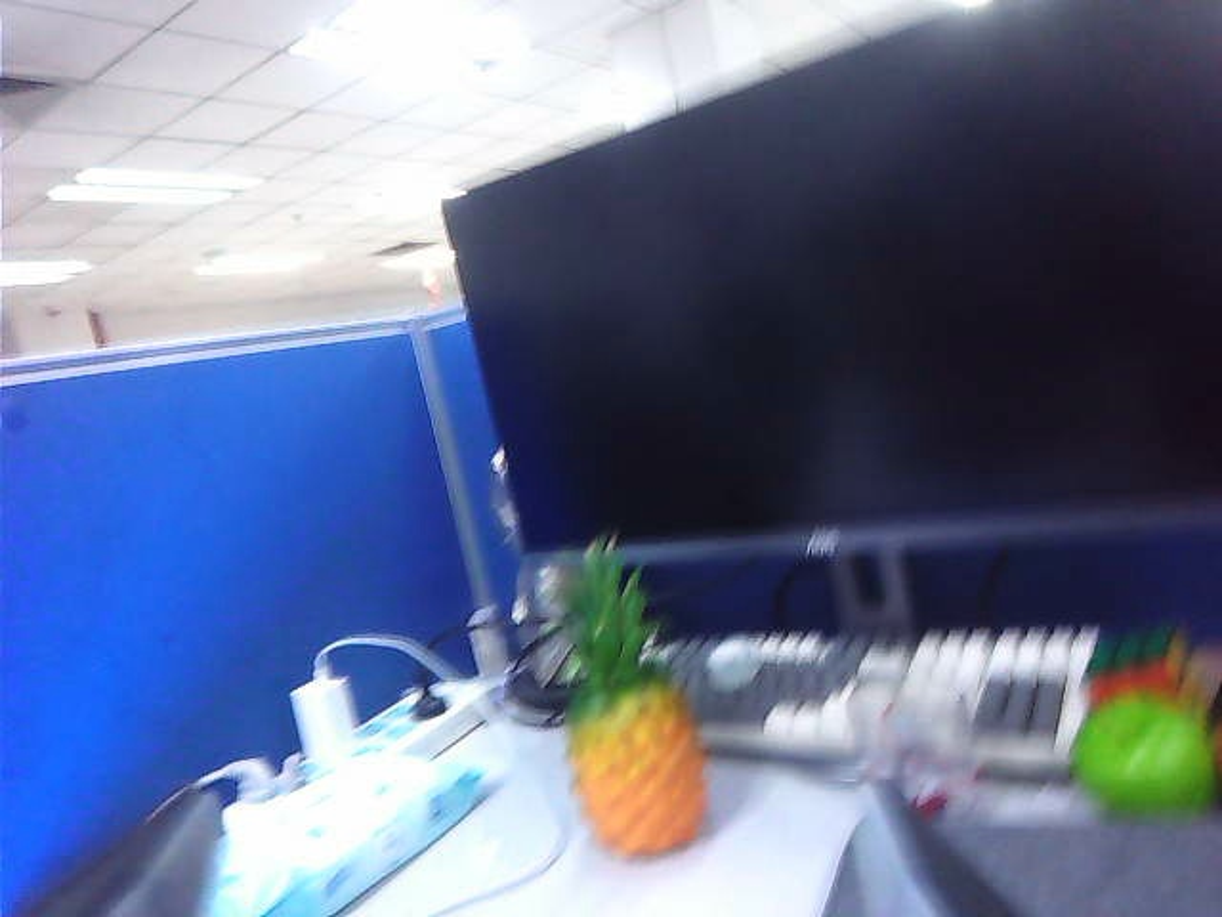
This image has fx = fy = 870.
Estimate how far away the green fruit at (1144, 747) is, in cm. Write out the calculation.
True size ≈ 7.2 cm
Endpoints: (1144, 696), (1144, 812)
Size in pixels = 812 - 696 = 116 px
Distance from the camera = focal length · true size / size in pixels = 870 · 7.2 / 116 = 54.0 cm
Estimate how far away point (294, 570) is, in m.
0.909
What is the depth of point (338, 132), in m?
4.618
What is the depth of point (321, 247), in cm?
640.2
